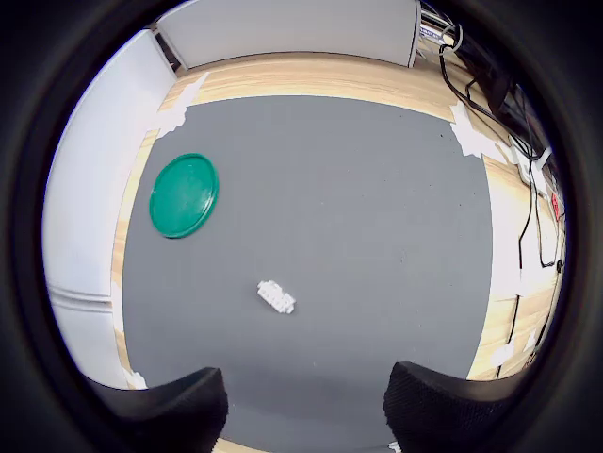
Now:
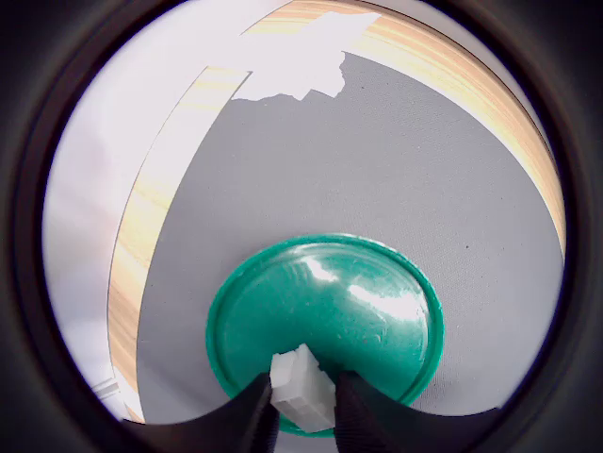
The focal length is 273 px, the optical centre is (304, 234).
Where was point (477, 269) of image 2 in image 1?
[231, 147]
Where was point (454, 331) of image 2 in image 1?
[227, 171]
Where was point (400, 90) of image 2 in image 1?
[202, 110]
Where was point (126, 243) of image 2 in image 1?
[127, 199]
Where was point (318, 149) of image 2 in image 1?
[177, 142]
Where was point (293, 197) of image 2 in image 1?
[172, 157]
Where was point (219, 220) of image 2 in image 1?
[155, 173]
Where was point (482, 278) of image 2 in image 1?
[235, 148]
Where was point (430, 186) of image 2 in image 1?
[208, 134]
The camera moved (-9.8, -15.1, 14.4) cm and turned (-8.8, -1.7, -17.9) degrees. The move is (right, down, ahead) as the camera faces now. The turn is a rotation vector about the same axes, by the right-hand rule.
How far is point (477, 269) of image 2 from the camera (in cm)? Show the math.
Same point in image 1: (231, 147)
Lens distortion: too large to triangulate
Depth ≈ 8.1 cm
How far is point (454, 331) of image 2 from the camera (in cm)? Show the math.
Same point in image 1: (227, 171)
Lens distortion: too large to triangulate
Depth ≈ 8.0 cm
